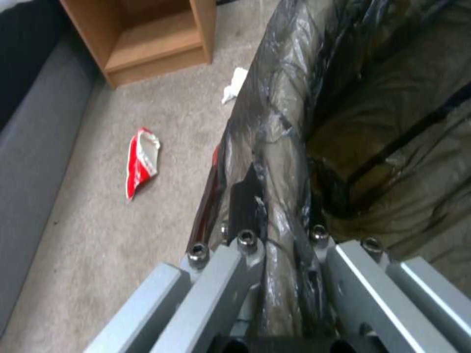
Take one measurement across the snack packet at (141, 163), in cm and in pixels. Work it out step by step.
Physical span ≈ 8.3 cm
Opposite edges: (127, 162), (157, 166)
Apparent span = √((157 − 127)² + (166 − 162)²) = 30 px
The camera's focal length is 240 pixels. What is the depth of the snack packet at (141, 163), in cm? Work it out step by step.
Depth = focal length × physical span ÷ apparent span = 240 × 8.3 ÷ 30 = 66.4 cm
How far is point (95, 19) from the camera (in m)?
0.852
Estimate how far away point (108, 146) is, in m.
0.786
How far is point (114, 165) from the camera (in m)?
0.739
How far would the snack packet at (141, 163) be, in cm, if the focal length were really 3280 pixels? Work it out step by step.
Depth = focal length × physical span ÷ apparent span = 3280 × 8.3 ÷ 30 = 907.5 cm
